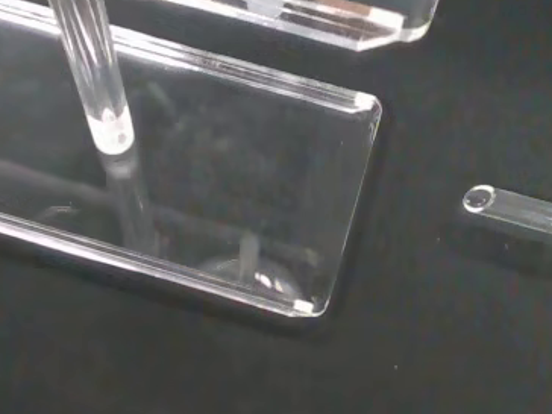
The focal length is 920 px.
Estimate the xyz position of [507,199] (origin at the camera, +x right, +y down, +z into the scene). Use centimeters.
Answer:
(8.9, -0.3, 36.5)

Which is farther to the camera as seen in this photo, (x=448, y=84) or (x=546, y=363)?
(x=448, y=84)

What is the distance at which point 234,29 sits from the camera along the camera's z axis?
0.390 metres

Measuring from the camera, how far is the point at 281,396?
0.335 meters

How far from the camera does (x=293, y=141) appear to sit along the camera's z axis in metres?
0.371

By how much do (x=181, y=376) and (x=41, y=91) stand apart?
0.130 metres

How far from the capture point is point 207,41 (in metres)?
0.387

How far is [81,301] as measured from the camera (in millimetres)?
344

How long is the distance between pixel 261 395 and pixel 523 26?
0.626ft

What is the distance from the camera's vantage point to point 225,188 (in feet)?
1.188

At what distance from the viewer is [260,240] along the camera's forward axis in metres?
0.355

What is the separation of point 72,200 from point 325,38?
193 millimetres

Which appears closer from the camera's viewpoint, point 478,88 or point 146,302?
point 146,302

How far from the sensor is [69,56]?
0.980 feet

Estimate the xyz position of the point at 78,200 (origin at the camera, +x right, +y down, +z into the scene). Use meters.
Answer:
(-0.077, -0.002, 0.357)

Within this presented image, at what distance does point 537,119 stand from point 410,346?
0.110 m

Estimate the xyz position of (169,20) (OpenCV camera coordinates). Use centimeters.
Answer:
(-4.5, -7.9, 39.0)

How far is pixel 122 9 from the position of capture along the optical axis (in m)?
0.391

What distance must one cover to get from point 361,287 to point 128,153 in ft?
0.346

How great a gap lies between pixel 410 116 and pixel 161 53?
0.105 meters

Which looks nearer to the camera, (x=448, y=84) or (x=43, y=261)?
(x=43, y=261)
